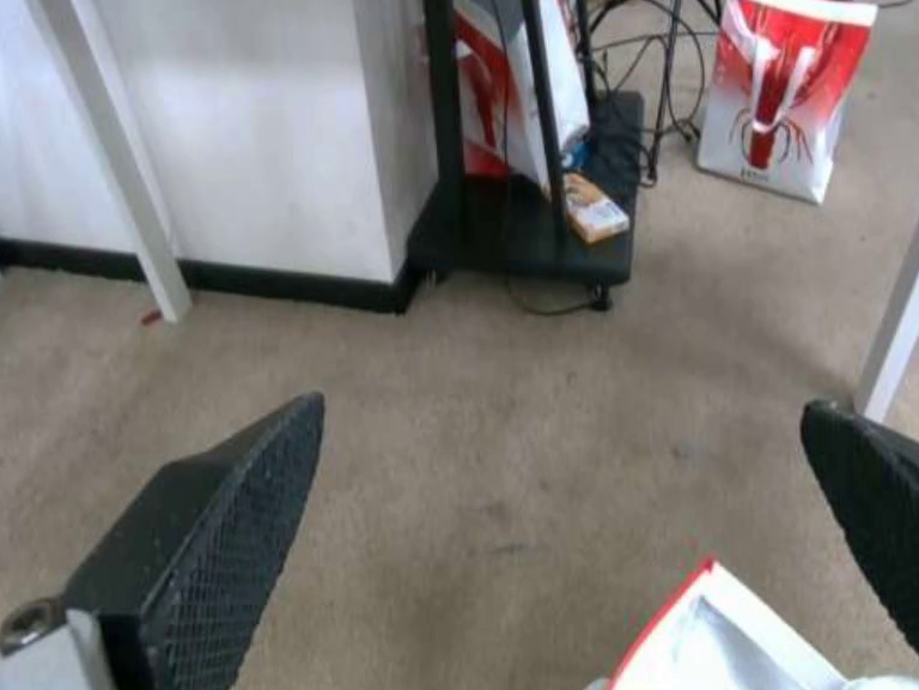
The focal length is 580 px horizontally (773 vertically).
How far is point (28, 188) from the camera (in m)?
1.076
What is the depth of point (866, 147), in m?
1.403
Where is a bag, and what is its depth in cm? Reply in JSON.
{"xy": [790, 47], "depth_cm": 113.6}
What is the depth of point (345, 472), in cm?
82.3
